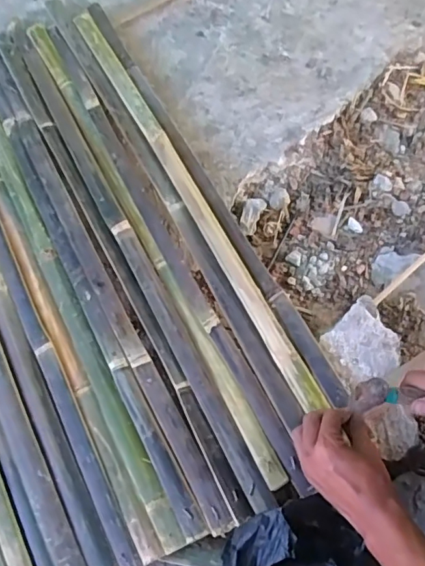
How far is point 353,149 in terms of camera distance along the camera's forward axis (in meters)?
0.875

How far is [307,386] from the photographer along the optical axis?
615 millimetres

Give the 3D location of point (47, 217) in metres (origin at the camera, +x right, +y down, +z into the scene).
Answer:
(-0.242, -0.091, 0.795)

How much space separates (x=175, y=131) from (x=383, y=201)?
1.138ft

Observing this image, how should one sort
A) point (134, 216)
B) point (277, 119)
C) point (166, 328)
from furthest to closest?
point (277, 119), point (134, 216), point (166, 328)

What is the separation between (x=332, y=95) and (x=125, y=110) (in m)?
0.348

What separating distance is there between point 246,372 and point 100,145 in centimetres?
43.9

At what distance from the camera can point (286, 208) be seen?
32.58 inches

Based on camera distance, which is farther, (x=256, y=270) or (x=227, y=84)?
(x=227, y=84)

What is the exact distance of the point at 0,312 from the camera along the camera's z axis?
2.403 ft

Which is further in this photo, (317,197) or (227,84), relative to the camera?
(227,84)

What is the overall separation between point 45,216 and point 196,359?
13.10 inches

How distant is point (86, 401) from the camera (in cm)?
65.8

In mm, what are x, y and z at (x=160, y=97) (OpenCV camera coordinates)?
(-84, -306, 926)

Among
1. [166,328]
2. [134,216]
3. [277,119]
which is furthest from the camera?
[277,119]

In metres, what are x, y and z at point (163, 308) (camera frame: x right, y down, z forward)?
(-0.064, 0.040, 0.690)

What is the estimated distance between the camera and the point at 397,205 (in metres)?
0.812

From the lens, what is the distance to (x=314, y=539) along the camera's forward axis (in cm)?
54.8

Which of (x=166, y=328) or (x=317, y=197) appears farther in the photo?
(x=317, y=197)

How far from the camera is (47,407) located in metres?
0.661

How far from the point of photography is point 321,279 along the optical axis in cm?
76.3

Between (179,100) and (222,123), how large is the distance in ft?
0.299

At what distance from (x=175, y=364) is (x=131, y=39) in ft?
2.125
